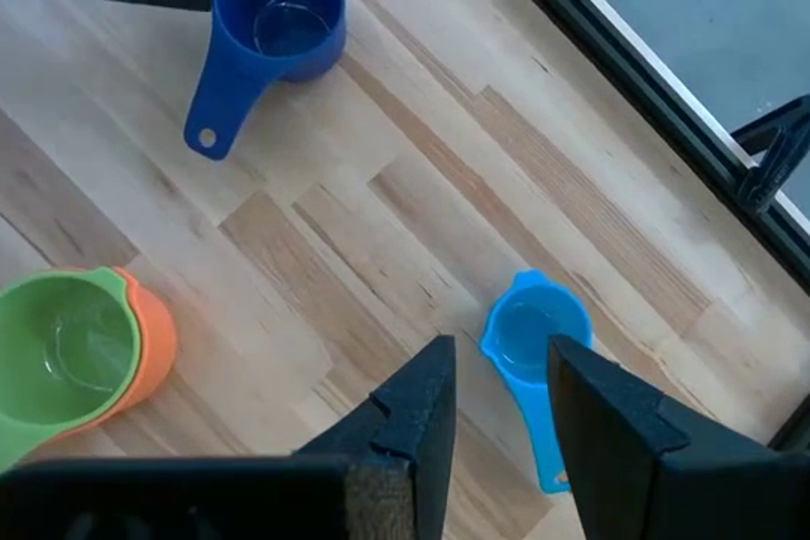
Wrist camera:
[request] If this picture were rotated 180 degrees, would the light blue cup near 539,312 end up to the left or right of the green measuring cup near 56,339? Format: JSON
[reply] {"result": "left"}
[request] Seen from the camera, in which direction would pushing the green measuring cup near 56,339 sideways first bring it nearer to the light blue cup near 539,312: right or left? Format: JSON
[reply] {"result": "right"}
